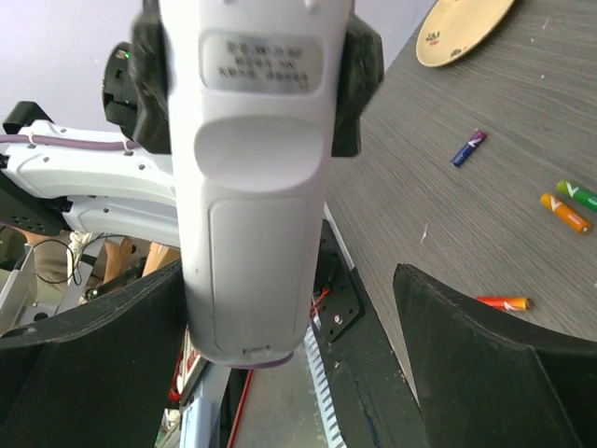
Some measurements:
In this picture, the orange battery at (x=575, y=221) is left of the gripper or right?
right
For this image, determine the depth of the orange battery at (x=575, y=221).
26.2 centimetres
